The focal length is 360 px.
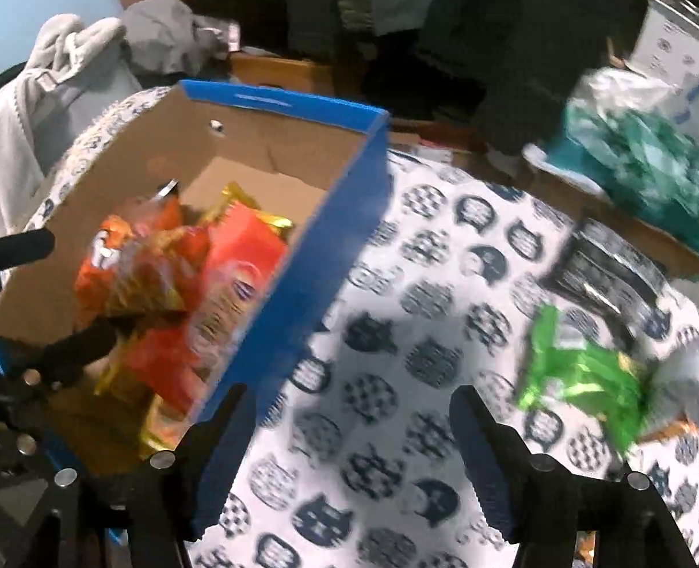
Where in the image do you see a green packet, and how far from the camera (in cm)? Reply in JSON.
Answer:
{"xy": [579, 377], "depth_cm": 18.9}

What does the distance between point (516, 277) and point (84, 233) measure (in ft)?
1.233

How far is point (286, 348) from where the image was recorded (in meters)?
0.225

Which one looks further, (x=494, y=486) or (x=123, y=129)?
(x=123, y=129)

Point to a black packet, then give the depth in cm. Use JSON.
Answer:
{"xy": [608, 269], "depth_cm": 22.5}

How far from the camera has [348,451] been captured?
0.217m

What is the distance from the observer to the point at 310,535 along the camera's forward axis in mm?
193

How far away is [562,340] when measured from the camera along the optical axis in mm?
209

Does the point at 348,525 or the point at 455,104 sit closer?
the point at 348,525

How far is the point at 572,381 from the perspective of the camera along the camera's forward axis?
19.0cm

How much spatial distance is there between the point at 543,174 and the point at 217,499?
1.553 feet

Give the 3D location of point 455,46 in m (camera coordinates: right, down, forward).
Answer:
(0.158, -0.362, 0.433)

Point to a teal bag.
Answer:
(664,171)

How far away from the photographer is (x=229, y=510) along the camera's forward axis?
0.215 metres

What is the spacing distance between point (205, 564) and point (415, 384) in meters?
0.214

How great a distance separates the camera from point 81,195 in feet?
0.790

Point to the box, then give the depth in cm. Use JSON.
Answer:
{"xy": [309, 253], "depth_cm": 19.6}

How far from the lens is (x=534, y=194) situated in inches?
17.35

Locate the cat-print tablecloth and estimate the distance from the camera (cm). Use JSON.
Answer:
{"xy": [377, 332], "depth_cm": 26.1}

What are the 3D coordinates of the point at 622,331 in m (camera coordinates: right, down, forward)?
(0.220, 0.035, 0.222)

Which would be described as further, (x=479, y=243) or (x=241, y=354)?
(x=479, y=243)

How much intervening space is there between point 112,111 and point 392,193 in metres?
0.487
